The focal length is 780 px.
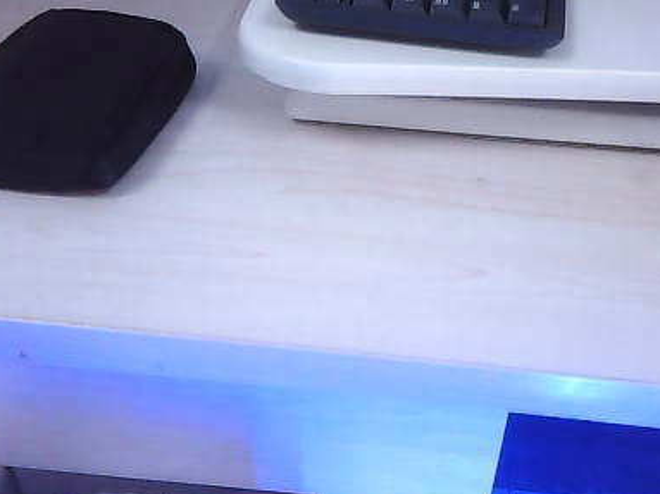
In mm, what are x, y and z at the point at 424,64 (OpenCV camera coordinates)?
(46, -88, 372)

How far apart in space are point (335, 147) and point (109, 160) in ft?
0.382

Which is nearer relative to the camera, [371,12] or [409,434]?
[371,12]

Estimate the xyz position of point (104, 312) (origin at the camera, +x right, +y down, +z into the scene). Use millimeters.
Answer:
(-89, 26, 320)

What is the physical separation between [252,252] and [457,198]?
0.350 feet

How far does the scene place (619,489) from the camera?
109.8cm

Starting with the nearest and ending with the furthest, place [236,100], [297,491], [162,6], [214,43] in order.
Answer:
[236,100], [214,43], [162,6], [297,491]

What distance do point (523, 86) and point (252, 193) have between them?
0.467 ft

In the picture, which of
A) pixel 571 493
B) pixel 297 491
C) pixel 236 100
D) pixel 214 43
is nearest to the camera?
pixel 236 100

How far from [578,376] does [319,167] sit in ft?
0.560

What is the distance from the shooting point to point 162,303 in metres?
0.326

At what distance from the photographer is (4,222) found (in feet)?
1.186

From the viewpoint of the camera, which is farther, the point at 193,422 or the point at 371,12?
the point at 193,422

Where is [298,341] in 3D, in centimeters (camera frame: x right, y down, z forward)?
(-1.2, 3.7, 31.2)

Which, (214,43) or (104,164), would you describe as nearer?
(104,164)

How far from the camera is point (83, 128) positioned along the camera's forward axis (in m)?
0.378

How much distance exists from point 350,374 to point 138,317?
8.7cm

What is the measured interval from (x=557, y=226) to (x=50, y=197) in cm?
24.0

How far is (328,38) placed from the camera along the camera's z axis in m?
0.389

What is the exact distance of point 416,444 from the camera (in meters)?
0.552

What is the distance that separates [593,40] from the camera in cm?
39.9

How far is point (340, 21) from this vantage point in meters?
0.382

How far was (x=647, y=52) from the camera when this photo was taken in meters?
0.387
